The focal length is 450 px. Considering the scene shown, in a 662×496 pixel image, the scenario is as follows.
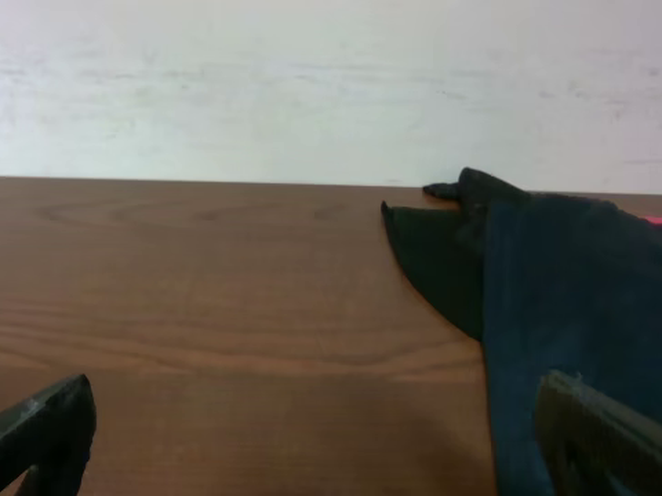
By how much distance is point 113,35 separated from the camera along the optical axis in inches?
20.51

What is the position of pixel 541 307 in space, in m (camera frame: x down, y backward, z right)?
(0.047, -0.355, 0.163)

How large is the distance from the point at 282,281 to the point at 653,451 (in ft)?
1.200

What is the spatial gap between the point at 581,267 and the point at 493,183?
18.6cm

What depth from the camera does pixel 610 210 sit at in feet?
1.516

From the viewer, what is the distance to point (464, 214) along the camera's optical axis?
20.62 inches

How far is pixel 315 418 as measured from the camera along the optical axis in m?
0.293

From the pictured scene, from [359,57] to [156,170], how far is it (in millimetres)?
308

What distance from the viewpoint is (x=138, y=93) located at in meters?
0.554

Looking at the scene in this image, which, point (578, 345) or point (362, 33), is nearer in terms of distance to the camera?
point (578, 345)

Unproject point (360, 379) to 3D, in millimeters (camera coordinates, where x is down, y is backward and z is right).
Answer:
(95, -323, 21)

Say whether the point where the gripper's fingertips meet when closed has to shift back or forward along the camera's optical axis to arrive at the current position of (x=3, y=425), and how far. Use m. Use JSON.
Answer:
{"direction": "back", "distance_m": 0.026}

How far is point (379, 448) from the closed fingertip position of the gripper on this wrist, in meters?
0.206

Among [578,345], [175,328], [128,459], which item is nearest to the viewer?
[128,459]

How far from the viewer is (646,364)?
29.6 centimetres

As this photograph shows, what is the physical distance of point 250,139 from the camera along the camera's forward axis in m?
0.587

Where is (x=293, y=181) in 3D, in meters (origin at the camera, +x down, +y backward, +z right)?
(-0.092, -0.617, -0.053)

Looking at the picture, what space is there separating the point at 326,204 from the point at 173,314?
0.256m

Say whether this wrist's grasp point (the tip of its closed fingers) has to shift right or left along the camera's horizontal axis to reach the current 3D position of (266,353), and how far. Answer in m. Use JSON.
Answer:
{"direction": "left", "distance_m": 0.045}

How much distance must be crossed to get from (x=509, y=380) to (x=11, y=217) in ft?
1.808

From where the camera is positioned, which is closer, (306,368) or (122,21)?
(306,368)

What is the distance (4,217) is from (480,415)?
1.792 ft

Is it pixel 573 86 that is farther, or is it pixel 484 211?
pixel 573 86

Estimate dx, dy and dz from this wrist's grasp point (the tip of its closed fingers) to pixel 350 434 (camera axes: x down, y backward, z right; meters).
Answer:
(0.084, -0.188, 0.017)

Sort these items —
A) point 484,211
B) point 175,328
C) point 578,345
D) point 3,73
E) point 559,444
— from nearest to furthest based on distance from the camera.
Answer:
point 559,444 → point 578,345 → point 175,328 → point 484,211 → point 3,73

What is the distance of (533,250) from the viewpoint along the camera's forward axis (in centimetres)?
41.5

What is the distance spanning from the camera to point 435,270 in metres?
0.433
